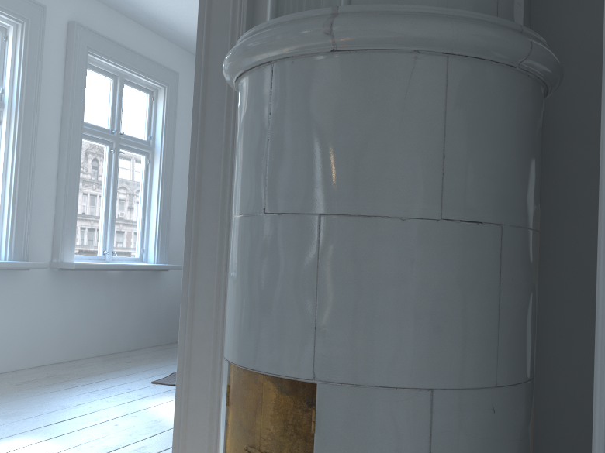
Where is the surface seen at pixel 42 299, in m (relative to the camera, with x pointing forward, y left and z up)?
(4.94, 1.86, -0.52)

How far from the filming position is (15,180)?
15.0 feet

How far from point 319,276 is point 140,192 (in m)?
5.07

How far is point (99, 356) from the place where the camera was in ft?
18.1

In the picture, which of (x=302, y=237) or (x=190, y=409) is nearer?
(x=302, y=237)

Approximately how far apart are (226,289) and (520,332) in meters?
0.92

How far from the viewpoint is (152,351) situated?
19.6 feet

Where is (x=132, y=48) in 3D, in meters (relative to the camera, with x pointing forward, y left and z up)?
(5.82, 1.44, 1.51)

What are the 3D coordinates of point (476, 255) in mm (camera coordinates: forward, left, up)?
(1302, -330, -54)

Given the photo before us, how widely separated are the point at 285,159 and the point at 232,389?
51cm

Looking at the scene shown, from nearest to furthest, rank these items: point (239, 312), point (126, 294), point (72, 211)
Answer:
point (239, 312) < point (72, 211) < point (126, 294)

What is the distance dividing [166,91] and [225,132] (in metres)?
4.38

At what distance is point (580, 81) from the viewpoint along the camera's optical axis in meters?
1.75

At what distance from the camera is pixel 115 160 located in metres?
5.71

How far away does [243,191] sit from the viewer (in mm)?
1473

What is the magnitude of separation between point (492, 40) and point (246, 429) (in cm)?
90

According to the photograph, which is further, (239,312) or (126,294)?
(126,294)

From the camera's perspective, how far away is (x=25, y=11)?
462cm

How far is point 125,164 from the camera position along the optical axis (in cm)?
591

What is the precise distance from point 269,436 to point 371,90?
0.70 metres

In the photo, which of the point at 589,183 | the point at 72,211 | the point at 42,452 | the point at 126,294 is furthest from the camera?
the point at 126,294

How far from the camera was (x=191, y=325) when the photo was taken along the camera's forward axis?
206 cm

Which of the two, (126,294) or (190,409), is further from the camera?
(126,294)
